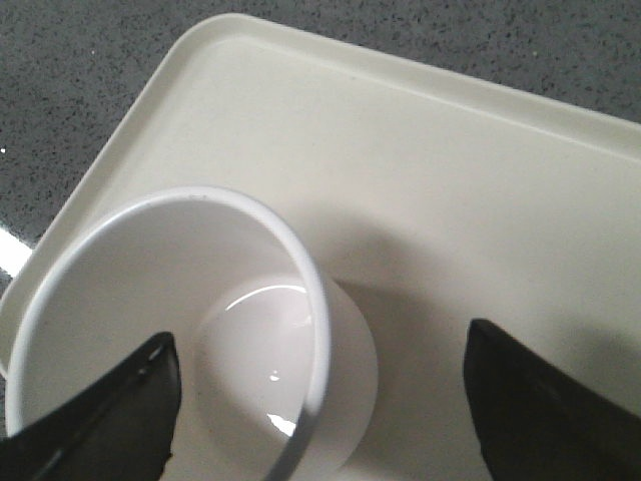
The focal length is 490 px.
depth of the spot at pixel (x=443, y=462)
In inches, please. approx. 6.8 in
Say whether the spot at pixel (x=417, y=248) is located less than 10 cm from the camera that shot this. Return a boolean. false
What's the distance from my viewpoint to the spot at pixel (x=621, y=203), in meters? approx. 0.183 m
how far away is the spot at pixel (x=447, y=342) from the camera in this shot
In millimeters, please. approx. 185 mm
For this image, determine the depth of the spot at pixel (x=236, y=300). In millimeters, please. approx. 218 mm
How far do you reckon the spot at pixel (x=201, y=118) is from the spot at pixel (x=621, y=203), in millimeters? approx. 201 mm
